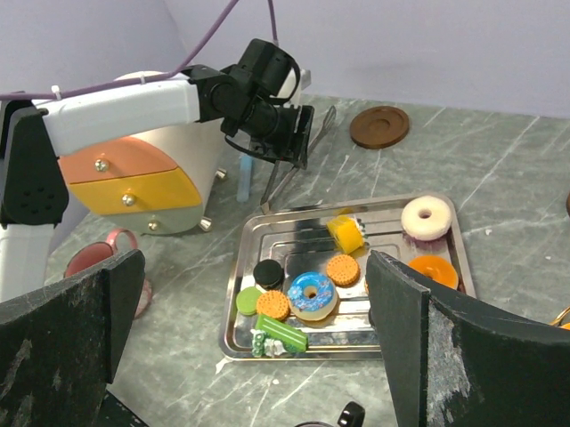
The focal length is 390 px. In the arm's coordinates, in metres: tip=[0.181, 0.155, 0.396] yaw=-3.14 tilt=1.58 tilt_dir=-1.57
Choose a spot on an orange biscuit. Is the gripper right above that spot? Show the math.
Orange biscuit: pixel (273, 302)
Going straight down, the gripper lands: below the image
Offset right in the image: about -0.109 m
Offset up in the image: about 0.183 m
Image right, in the arm's axes = (cos(yaw), sin(yaw)) = (cos(-3.14), sin(-3.14)) = (-1.000, -0.002)
Image up, in the arm's axes = (-sin(yaw), cos(yaw)) = (0.002, -1.000)
Move = offset right * image right + offset up * image up = -0.109 * (-1.000, -0.002) + 0.183 * (0.002, -1.000) = (0.109, -0.183) m
New position = tip + move = (0.181, 0.155) + (0.109, -0.183) = (0.290, -0.028) m
Distance to move = sqrt(0.109^2 + (-0.183)^2) = 0.213 m
Lined up (within 0.02 m)? 0.213 >= 0.02, so no
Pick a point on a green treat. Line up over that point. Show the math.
Green treat: pixel (284, 333)
Going straight down, the gripper lands: below the image
Offset right in the image: about -0.090 m
Offset up in the image: about 0.130 m
Image right, in the arm's axes = (cos(yaw), sin(yaw)) = (cos(-3.14), sin(-3.14)) = (-1.000, -0.002)
Image up, in the arm's axes = (-sin(yaw), cos(yaw)) = (0.002, -1.000)
Move = offset right * image right + offset up * image up = -0.090 * (-1.000, -0.002) + 0.130 * (0.002, -1.000) = (0.090, -0.130) m
New position = tip + move = (0.181, 0.155) + (0.090, -0.130) = (0.271, 0.025) m
Distance to move = sqrt(0.090^2 + (-0.130)^2) = 0.158 m
Lined up to begin with (within 0.02 m)? 0.158 >= 0.02, so no
